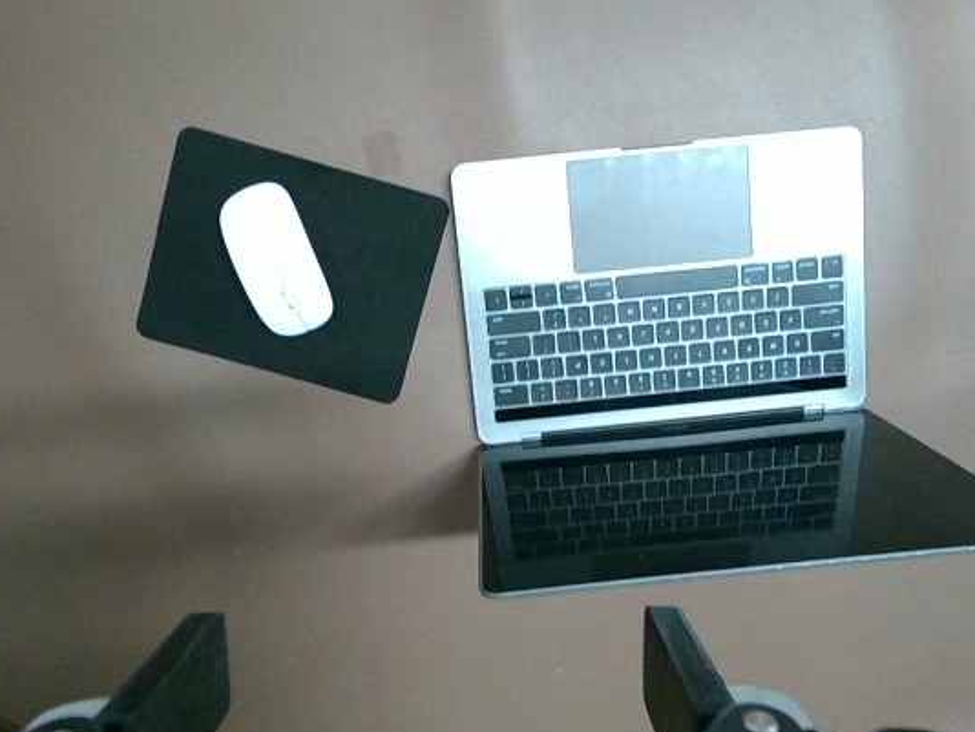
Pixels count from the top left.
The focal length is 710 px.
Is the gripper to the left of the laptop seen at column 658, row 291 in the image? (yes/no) yes
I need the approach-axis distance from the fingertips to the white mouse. approximately 35.3 cm
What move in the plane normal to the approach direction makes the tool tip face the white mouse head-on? left 14.4 cm; up 11.0 cm
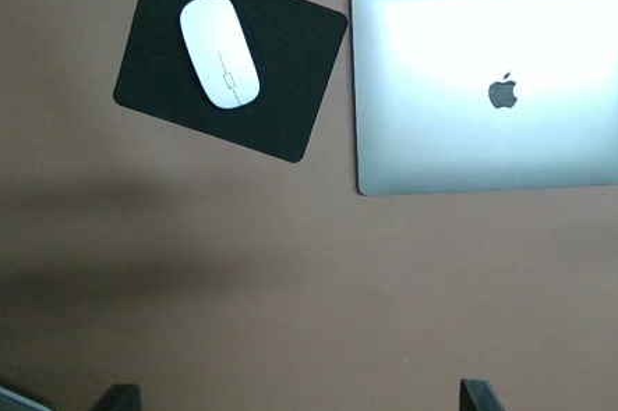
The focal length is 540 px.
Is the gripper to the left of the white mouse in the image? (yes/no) no
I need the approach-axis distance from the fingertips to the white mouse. approximately 38.0 cm
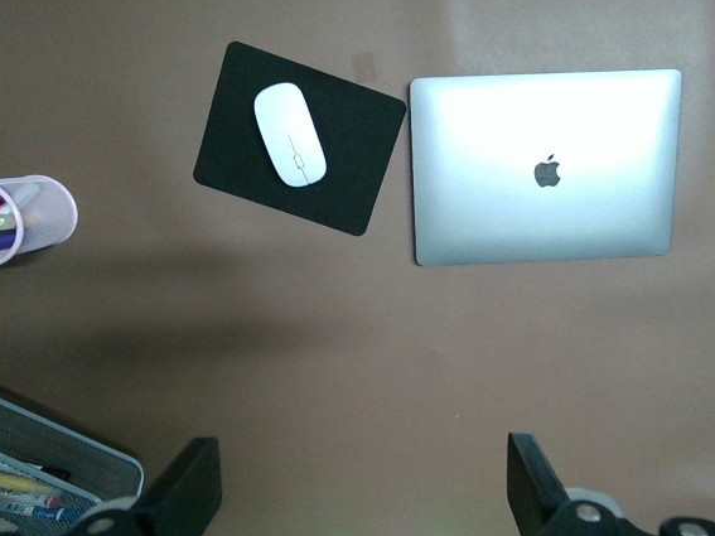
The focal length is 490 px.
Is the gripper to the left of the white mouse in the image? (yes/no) no
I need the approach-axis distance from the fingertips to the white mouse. approximately 37.8 cm
